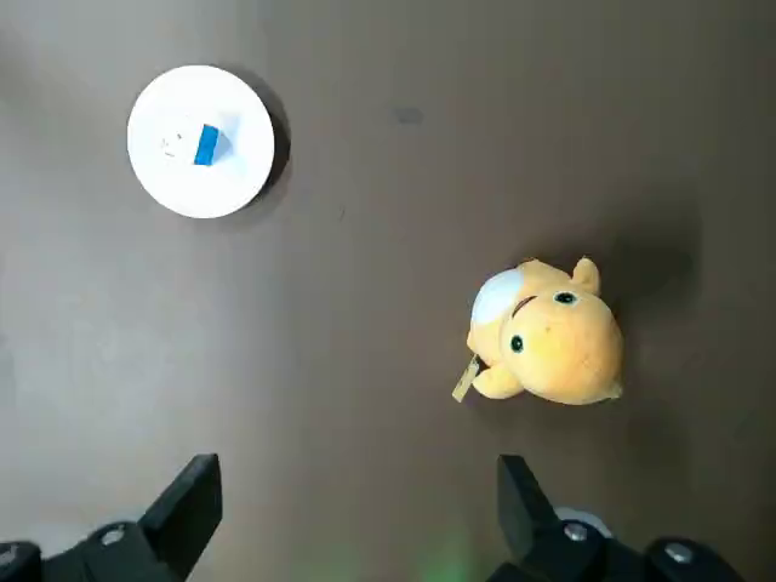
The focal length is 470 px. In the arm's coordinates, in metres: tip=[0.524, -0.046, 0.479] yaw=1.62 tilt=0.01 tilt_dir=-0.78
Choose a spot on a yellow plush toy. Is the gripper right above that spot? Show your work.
Yellow plush toy: at (546, 338)
Going straight down, the gripper lands at: (387, 290)
Offset right in the picture ≈ 0.144 m
Offset up in the picture ≈ -0.020 m
Picture right, in the arm's axes = (cos(yaw), sin(yaw)) = (cos(1.62), sin(1.62)) = (-0.049, 0.999)
Picture up, in the arm's axes = (-sin(yaw), cos(yaw)) = (-0.999, -0.049)
Move = offset right × picture right + offset up × picture up = 0.144 × (-0.049, 0.999) + (-0.020) × (-0.999, -0.049) = (0.013, 0.145) m
Target = tip + move = (0.524, -0.046) + (0.013, 0.145) = (0.537, 0.099) m
Length of the move = √(0.013² + 0.145²) = 0.146 m
Lined up (within 0.02 m)? 0.146 ≥ 0.02, so no
